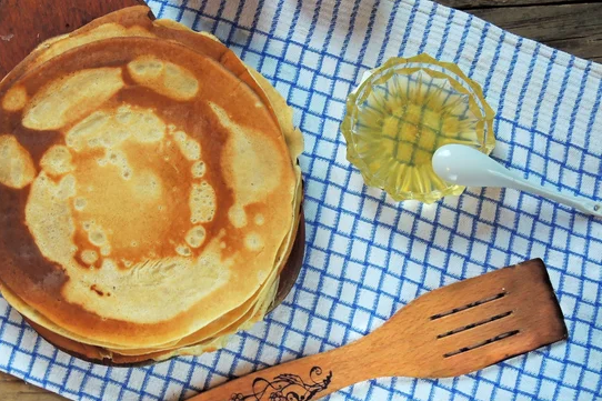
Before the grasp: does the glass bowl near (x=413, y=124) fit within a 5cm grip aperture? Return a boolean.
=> False
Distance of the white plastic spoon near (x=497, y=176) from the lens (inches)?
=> 29.4in.
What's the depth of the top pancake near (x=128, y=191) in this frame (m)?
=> 0.732m.
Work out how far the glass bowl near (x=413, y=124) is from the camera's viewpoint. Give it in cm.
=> 80.7cm.
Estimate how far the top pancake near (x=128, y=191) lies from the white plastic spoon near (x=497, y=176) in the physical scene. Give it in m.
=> 0.248m.
